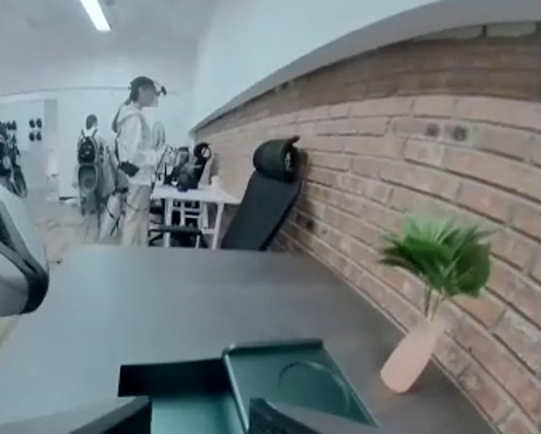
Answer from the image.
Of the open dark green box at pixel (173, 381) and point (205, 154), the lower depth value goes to the open dark green box at pixel (173, 381).
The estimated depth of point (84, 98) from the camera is 3717 mm.
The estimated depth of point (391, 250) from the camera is 350 mm.
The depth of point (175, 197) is 1625 mm.
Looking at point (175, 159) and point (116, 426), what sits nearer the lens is point (116, 426).
